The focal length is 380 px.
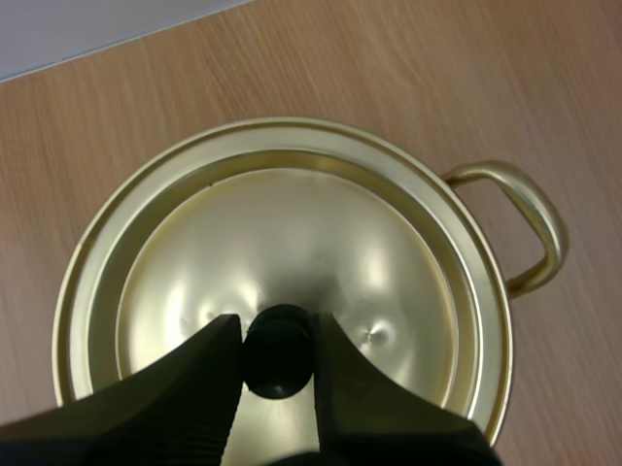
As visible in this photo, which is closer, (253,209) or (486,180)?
(253,209)

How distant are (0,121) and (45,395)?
0.568ft

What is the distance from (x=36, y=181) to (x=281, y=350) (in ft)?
0.70

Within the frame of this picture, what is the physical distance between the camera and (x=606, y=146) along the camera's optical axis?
219mm

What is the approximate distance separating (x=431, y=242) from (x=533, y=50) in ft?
0.52

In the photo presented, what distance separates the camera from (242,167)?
0.524 feet

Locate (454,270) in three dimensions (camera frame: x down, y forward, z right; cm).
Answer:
(1.5, 14.9, 5.4)

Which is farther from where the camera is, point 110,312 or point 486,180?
point 486,180

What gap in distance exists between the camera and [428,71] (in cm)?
22.7

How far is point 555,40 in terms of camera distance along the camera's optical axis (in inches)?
8.87

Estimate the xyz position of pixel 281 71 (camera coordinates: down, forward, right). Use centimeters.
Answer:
(-9.9, 23.1, -2.2)

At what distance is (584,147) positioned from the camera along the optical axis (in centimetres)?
21.9

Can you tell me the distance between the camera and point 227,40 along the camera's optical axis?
23.4 centimetres

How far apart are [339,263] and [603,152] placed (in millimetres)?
181

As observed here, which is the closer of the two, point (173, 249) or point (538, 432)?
point (173, 249)

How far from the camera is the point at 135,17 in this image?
223 mm

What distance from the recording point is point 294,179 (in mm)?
160

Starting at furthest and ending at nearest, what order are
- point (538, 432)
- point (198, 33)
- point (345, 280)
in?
point (198, 33) > point (538, 432) > point (345, 280)

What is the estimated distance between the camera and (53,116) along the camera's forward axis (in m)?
0.24

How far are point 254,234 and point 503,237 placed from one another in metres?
0.15

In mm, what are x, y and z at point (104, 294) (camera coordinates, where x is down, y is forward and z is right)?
(26, 157, -89)

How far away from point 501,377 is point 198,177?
14.4 centimetres

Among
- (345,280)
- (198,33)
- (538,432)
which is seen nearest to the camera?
(345,280)
